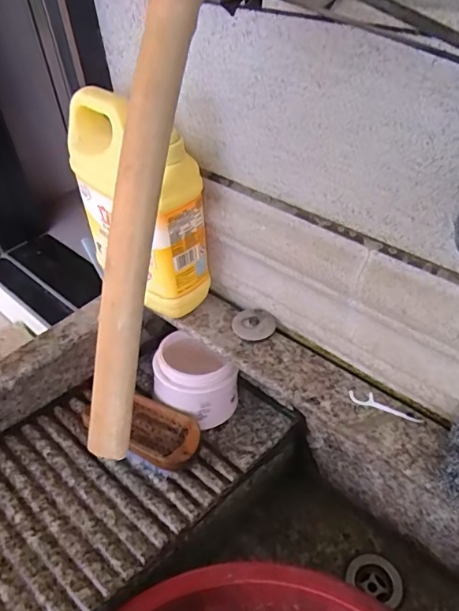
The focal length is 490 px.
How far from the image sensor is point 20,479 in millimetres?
495

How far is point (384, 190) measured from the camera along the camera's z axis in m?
0.361

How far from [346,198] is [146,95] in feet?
0.675

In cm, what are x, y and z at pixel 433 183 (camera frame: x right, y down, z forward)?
(13.7, -8.3, 33.0)

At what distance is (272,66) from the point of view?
372 mm

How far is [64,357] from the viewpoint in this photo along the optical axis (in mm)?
553

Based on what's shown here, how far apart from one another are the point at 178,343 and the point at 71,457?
16.8 cm

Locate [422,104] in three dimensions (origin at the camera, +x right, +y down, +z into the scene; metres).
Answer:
(0.121, -0.126, 0.308)

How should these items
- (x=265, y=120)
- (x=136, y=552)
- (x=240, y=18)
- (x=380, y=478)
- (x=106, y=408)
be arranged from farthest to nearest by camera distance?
1. (x=380, y=478)
2. (x=136, y=552)
3. (x=265, y=120)
4. (x=240, y=18)
5. (x=106, y=408)

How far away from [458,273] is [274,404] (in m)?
0.307

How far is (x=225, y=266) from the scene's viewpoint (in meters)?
0.543

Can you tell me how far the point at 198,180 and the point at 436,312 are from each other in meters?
0.236

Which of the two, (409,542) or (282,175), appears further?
(409,542)

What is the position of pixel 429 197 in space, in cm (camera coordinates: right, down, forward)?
(13.8, -7.5, 33.8)

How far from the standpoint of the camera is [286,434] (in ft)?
1.862

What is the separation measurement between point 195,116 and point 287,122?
11.5 centimetres

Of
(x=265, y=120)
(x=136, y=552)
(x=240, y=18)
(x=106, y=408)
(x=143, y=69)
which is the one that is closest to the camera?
(x=143, y=69)

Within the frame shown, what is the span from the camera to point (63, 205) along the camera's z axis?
1.826 m

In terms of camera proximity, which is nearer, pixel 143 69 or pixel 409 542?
pixel 143 69

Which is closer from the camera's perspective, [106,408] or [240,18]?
[106,408]

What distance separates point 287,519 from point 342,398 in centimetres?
21.2

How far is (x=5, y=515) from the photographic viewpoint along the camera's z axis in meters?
0.466

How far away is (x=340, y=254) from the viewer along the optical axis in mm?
408
